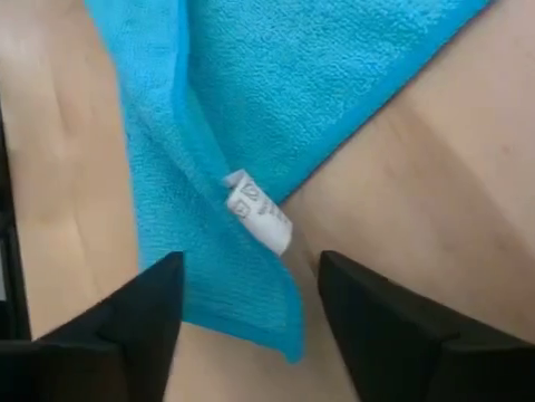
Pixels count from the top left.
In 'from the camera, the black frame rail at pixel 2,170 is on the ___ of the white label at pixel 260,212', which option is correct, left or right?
left

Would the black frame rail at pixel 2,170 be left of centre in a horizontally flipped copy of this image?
no

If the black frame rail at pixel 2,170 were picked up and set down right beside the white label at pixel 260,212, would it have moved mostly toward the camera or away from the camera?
toward the camera

